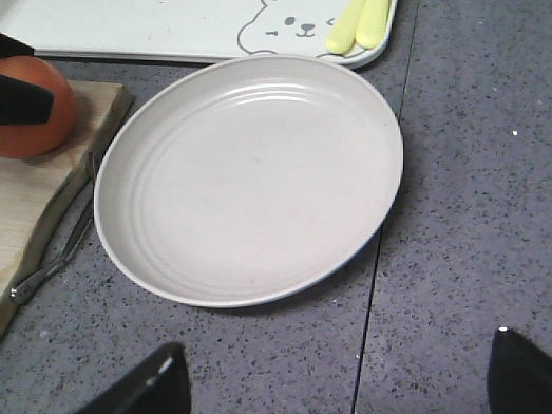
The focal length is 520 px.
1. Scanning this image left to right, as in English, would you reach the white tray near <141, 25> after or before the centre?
before
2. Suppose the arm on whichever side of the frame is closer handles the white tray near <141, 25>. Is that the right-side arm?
no
